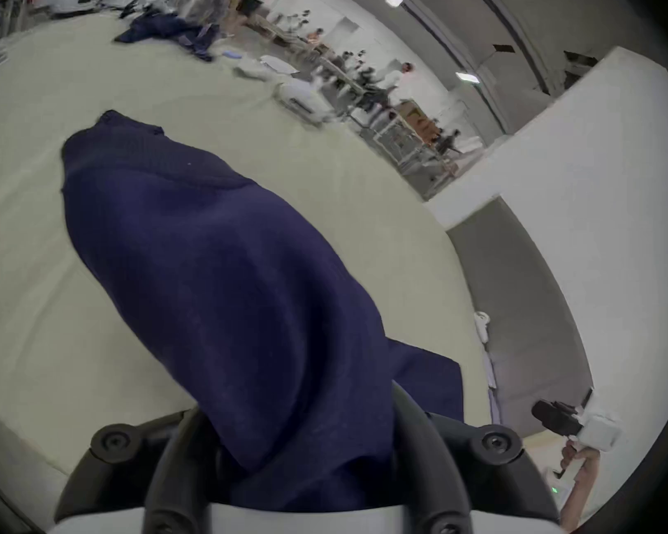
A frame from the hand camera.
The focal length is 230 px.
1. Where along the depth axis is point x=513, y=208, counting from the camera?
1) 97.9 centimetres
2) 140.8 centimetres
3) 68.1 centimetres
1)
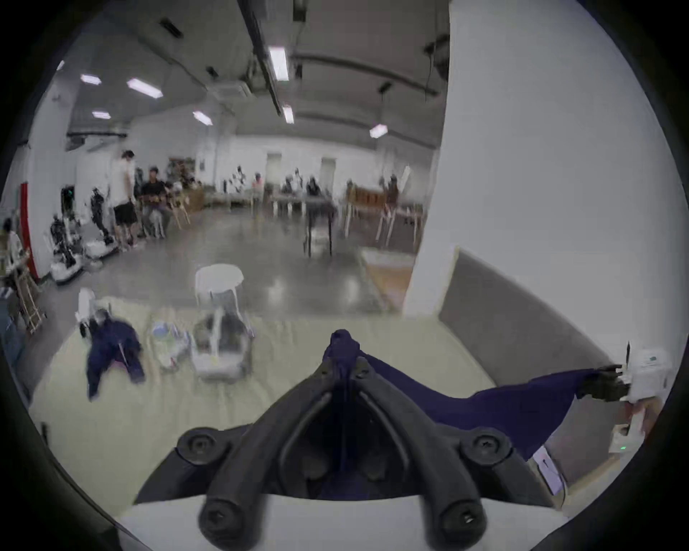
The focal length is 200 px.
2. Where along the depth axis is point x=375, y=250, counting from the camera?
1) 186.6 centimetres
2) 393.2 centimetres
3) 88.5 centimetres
2)
